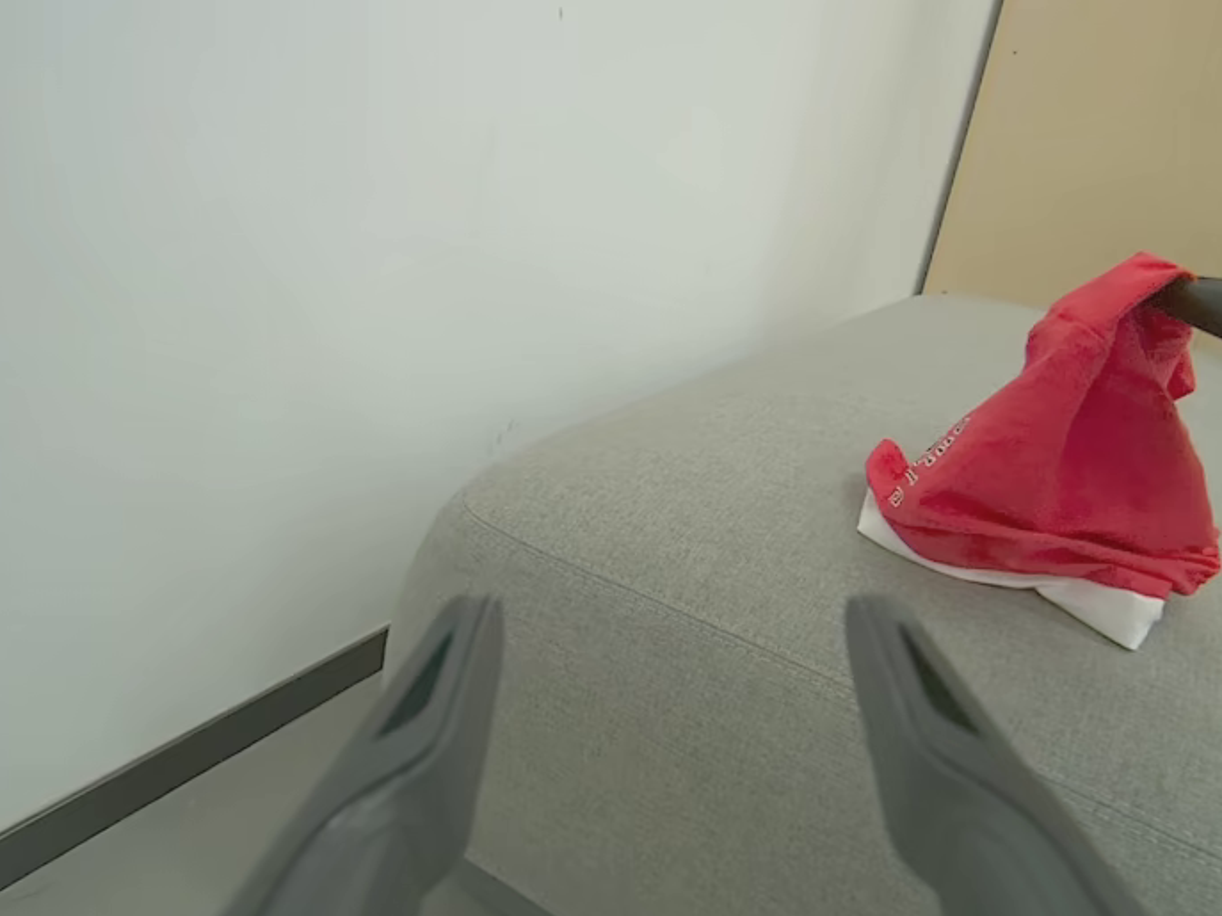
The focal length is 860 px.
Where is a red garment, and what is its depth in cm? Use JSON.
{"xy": [1052, 490], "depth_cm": 39.8}
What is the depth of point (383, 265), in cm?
70.0
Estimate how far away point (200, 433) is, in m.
0.622
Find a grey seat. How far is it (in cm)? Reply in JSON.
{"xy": [680, 845], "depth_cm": 44.7}
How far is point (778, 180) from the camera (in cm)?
118.1
